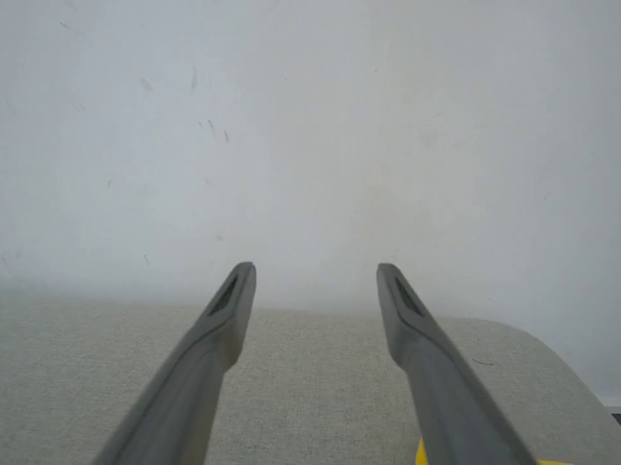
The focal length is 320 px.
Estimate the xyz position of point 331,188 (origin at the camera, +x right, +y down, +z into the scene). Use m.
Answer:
(0.028, -0.058, 0.431)

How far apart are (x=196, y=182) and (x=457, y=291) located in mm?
414

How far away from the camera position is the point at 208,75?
385 mm

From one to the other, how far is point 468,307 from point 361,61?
387mm

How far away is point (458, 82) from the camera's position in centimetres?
35.9

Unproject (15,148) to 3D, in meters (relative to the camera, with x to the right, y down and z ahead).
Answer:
(-0.424, -0.121, 0.451)

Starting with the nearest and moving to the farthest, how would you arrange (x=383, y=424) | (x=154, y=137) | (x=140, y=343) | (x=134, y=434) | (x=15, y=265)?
(x=134, y=434) < (x=383, y=424) < (x=140, y=343) < (x=154, y=137) < (x=15, y=265)

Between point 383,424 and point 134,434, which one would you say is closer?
point 134,434

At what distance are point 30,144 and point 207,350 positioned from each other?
1.799 ft

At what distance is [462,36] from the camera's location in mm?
341

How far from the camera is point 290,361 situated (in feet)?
1.037

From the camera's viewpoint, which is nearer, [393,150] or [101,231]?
[393,150]

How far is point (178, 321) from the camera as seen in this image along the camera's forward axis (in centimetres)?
37.5

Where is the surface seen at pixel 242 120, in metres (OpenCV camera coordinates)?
(-0.086, -0.141, 0.404)

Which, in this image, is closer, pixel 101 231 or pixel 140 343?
pixel 140 343

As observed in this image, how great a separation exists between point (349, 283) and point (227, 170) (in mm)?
245

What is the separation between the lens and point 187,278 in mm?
521

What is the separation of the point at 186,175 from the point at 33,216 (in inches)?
10.96

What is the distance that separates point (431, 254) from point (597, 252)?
227 millimetres

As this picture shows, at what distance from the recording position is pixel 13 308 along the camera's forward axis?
38.8 cm

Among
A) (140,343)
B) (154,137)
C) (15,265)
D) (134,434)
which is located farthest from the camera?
(15,265)

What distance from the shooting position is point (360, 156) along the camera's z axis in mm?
408

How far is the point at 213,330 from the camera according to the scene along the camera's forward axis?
0.261 ft
